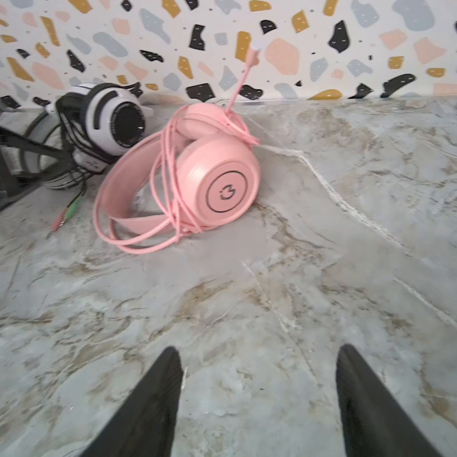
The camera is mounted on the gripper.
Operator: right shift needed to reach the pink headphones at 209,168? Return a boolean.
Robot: False
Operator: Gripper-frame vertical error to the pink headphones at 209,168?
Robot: Down 2.5 centimeters
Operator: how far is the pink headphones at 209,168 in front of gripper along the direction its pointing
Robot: 21.7 centimeters
